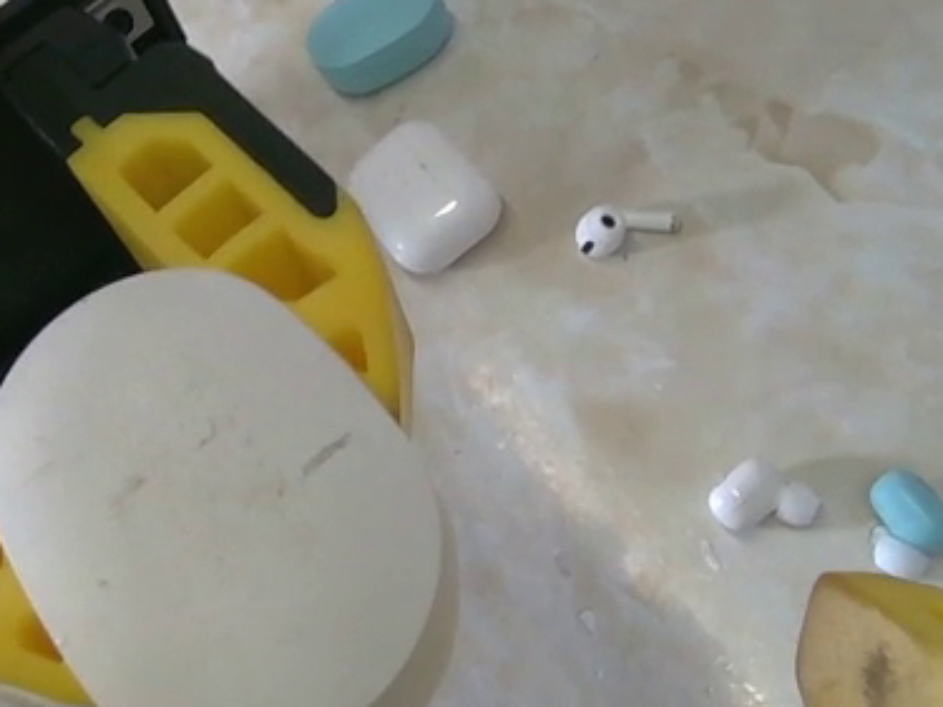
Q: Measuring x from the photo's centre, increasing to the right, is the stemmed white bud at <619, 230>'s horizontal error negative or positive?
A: Positive.
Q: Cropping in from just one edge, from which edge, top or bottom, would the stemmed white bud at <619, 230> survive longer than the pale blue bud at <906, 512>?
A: Bottom.
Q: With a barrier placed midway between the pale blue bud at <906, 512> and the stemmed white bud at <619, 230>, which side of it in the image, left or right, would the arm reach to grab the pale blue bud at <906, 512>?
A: Right.
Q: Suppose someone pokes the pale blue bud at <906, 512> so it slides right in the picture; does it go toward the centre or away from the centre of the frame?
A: Away from the centre.
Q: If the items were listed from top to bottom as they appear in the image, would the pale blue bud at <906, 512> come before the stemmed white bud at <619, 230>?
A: No.
